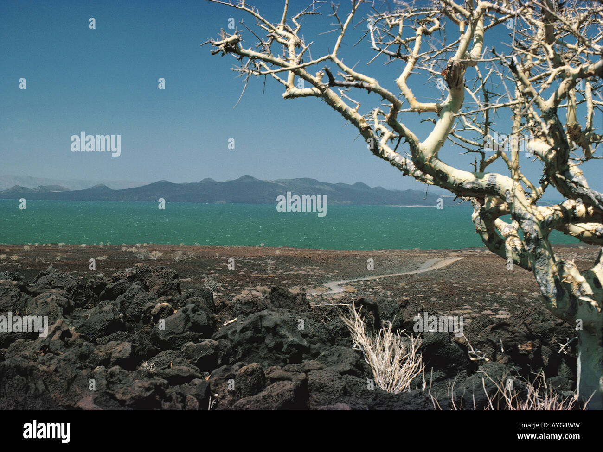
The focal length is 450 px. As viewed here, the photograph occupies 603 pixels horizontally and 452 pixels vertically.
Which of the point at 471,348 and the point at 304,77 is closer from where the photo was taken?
the point at 304,77

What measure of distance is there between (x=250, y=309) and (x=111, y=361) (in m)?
2.60

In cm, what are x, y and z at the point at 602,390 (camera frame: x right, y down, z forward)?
(367, 200, 552)

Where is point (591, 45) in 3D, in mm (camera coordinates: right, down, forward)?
(3178, -1979, 4961)

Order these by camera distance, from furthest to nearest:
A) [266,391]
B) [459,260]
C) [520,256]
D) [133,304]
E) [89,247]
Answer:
[89,247] → [459,260] → [133,304] → [520,256] → [266,391]

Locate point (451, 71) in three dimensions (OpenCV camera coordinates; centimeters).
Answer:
(175, -181, 529)

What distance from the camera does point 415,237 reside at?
214ft

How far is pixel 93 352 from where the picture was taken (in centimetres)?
627

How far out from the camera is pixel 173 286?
922cm

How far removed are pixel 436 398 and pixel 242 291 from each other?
897 cm

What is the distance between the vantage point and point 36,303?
7770 mm

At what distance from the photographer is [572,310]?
5535 millimetres

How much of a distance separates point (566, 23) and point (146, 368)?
6.52 meters

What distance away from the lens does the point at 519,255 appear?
6199mm

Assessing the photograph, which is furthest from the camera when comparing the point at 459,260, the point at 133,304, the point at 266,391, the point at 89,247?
the point at 89,247

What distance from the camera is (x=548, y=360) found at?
266 inches

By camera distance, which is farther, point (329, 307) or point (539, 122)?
point (329, 307)

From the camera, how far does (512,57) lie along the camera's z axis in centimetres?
498

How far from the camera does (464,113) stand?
5.30m

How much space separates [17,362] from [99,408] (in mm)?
1082

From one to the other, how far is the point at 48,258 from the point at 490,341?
19.3 m
